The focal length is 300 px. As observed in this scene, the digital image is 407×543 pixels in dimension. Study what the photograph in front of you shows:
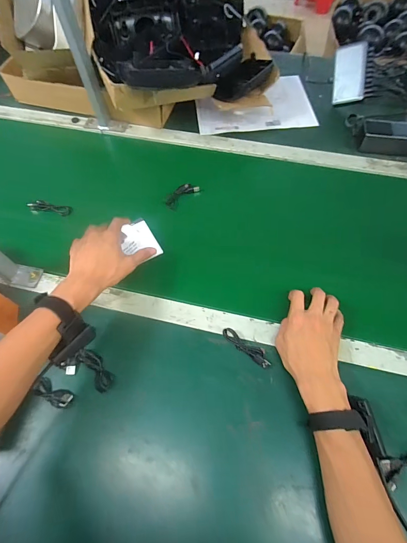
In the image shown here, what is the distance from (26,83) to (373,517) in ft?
3.548

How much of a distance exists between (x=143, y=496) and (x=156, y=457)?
0.045 metres

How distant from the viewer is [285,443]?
0.425 meters

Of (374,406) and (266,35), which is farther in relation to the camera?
(266,35)

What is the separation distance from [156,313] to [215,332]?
0.354 ft

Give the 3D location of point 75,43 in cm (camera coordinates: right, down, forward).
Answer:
(-25.1, -44.7, 59.6)

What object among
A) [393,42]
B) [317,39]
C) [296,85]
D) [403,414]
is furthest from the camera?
[317,39]

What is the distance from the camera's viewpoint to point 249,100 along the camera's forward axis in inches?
27.56

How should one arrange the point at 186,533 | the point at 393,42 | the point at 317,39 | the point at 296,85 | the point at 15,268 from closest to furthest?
the point at 186,533, the point at 15,268, the point at 296,85, the point at 393,42, the point at 317,39

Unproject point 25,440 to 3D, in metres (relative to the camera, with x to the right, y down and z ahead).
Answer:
(-0.251, 0.239, 0.427)

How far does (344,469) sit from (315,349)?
0.145 m

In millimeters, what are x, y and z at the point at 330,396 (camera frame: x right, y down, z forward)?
(168, 165, 399)

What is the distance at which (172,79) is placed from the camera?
2.053ft

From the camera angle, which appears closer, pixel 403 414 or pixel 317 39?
pixel 403 414

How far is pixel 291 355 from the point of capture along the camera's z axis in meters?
0.444

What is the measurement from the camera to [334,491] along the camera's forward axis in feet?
1.192

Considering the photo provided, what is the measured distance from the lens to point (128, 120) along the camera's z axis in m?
0.749

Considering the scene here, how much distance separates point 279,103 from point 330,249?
43.7 cm

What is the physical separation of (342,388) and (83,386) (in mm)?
375

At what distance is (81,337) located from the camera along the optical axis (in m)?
0.449

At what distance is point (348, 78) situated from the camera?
737 millimetres

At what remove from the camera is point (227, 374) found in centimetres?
47.6

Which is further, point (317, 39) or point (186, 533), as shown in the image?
point (317, 39)
